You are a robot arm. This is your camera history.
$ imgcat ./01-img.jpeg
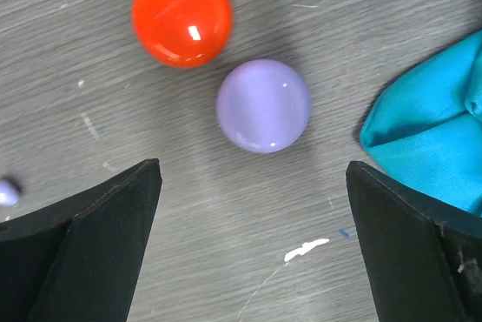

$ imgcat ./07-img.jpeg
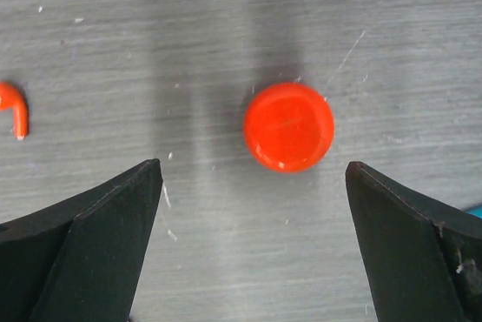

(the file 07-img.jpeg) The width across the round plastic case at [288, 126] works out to 48 mm.
